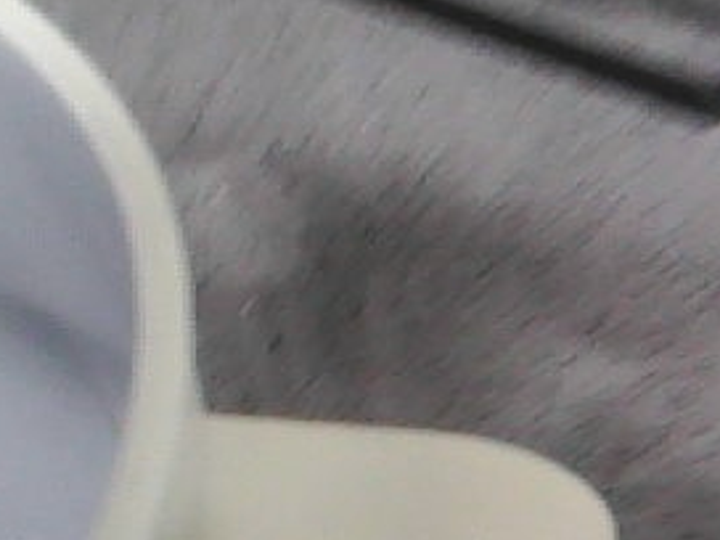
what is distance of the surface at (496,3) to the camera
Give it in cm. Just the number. 35.2
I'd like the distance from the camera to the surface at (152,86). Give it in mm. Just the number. 343
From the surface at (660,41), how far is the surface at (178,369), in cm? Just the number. 28.6
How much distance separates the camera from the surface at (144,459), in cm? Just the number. 7.6
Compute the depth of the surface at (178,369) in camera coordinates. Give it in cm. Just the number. 8.0
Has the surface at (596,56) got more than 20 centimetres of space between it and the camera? yes
